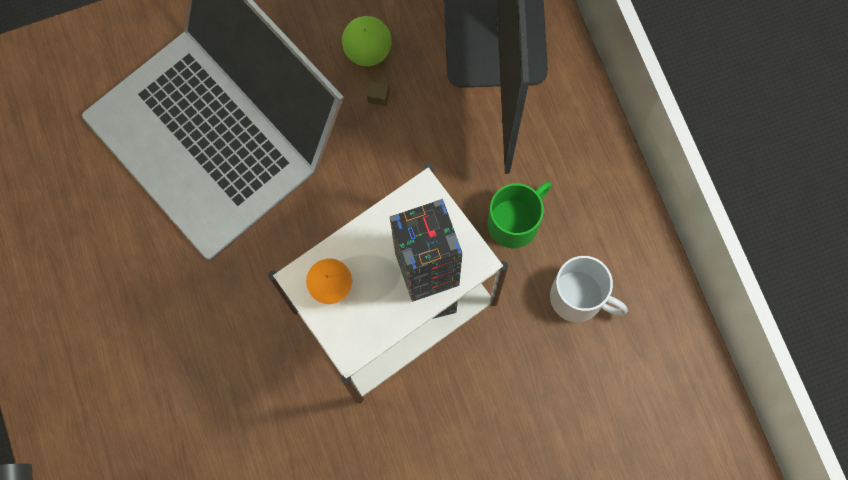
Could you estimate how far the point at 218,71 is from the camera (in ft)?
6.183

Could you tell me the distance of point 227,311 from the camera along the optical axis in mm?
1796

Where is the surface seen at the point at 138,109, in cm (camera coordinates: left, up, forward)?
(47.7, 21.8, 186.9)

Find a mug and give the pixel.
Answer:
[583, 290]

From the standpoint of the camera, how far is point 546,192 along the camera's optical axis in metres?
1.803

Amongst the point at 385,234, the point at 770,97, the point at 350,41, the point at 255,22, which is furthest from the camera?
the point at 770,97

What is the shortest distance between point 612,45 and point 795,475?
73.9cm

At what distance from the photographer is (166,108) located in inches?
73.55

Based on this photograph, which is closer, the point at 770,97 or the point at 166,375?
the point at 166,375

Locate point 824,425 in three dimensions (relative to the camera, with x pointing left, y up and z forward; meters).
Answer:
(-0.898, -0.416, 2.509)

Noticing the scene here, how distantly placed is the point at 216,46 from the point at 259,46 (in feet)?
0.432

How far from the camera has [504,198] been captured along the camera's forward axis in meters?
1.812

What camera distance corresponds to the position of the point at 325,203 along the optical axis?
1.838m

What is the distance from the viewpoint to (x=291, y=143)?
1840mm

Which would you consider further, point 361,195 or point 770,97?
point 770,97

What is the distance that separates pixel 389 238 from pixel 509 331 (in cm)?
33.0

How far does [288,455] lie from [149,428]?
0.223 metres

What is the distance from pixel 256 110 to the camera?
6.124 feet
